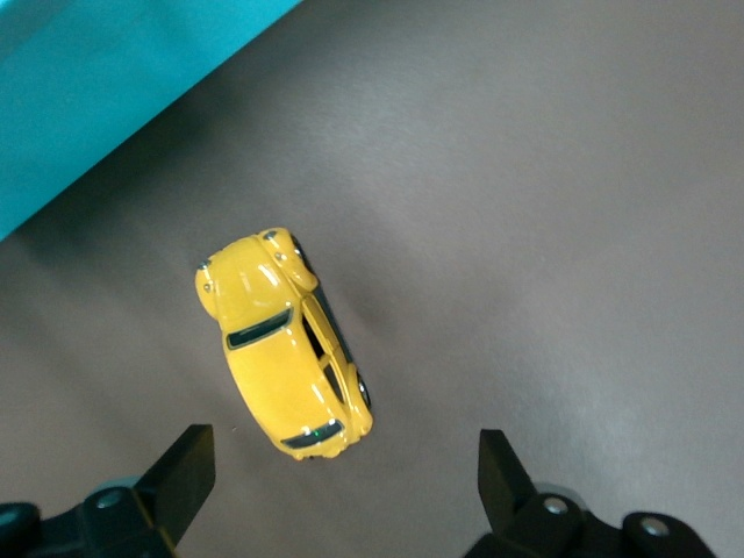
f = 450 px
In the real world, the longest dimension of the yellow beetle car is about 0.10 m.
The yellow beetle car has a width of 0.05 m.
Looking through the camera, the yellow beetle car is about 0.18 m away.
